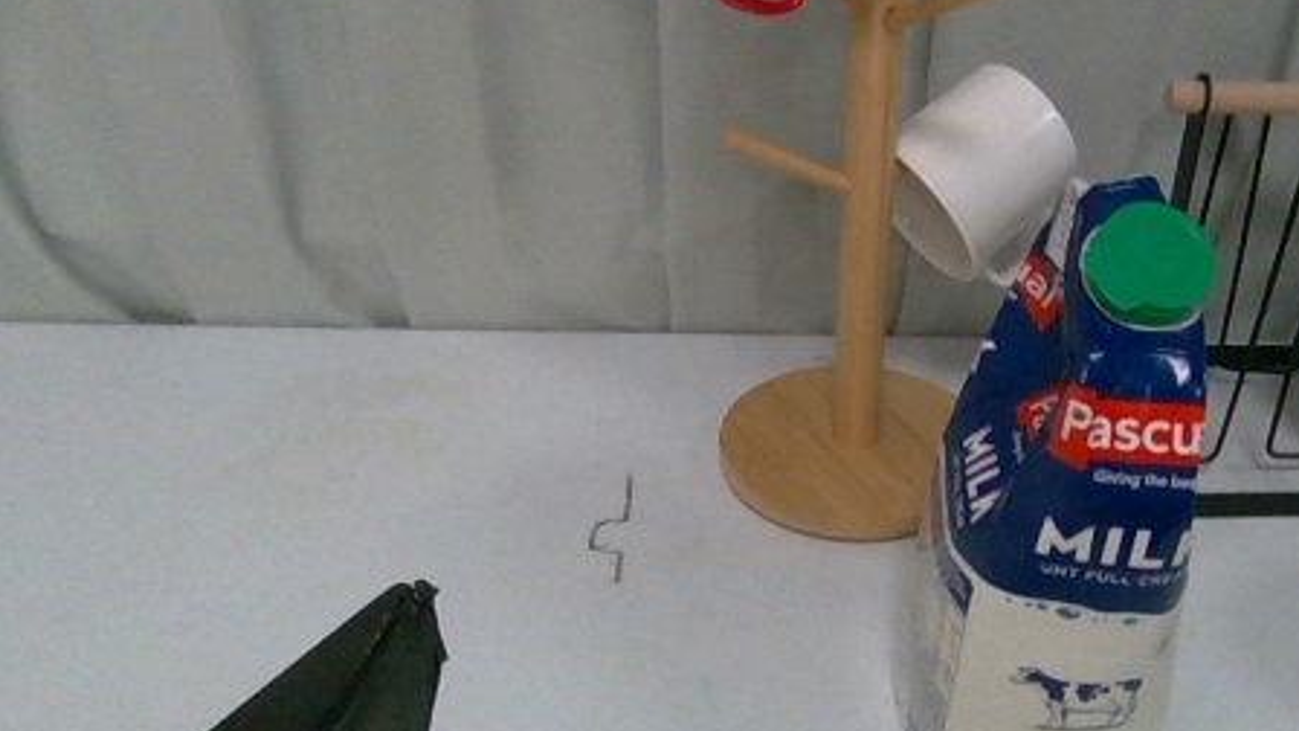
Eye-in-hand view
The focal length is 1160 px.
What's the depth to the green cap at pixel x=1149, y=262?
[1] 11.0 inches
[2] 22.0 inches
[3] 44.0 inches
[1] 11.0 inches
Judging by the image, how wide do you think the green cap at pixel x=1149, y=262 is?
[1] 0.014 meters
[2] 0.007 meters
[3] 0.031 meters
[3] 0.031 meters
